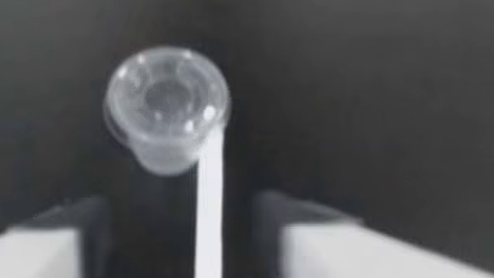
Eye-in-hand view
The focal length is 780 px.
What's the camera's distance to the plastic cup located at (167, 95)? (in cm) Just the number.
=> 27.8
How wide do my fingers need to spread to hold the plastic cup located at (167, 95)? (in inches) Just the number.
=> 1.7
